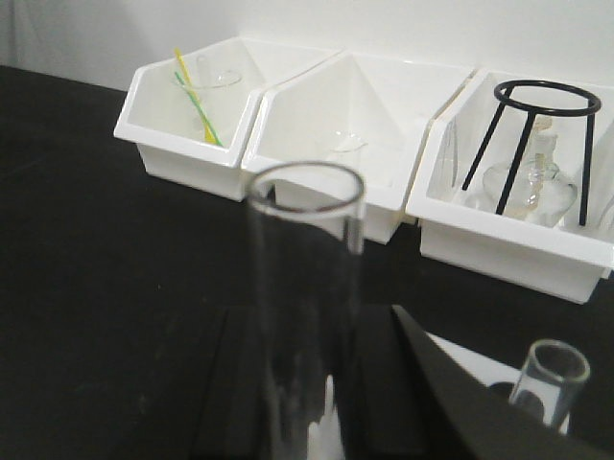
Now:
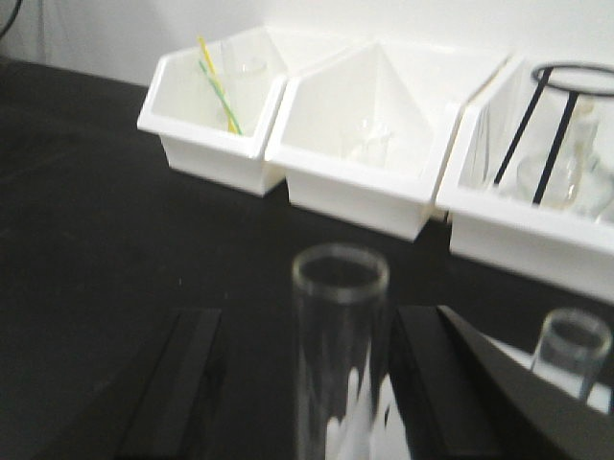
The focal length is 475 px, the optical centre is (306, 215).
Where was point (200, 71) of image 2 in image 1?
[176, 81]
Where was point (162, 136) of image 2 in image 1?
[139, 145]
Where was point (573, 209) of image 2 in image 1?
[535, 214]
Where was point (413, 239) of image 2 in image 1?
[385, 241]
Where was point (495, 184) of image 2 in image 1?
[463, 190]
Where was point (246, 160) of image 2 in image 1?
[223, 168]
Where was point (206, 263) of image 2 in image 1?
[185, 270]
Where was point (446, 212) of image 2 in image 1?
[416, 218]
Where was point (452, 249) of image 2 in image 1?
[422, 251]
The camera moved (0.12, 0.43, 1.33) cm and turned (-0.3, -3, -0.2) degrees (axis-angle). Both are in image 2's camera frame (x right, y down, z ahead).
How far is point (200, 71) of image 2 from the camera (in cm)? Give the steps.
In image 1: (176, 81)
Lens distortion: small
Corrected for the turn = (176, 81) rotated by (0.3, 3, 0.2) degrees = (203, 80)
Parallax in y = 80 - 71 = 9 px, too small to triangulate
Depth: about 52.3 cm
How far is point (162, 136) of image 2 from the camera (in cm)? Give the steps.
In image 1: (139, 145)
Lens distortion: small
Corrected for the turn = (139, 145) rotated by (0.3, 3, 0.2) degrees = (167, 143)
Parallax in y = 143 - 136 = 7 px, too small to triangulate
Depth: about 50.7 cm
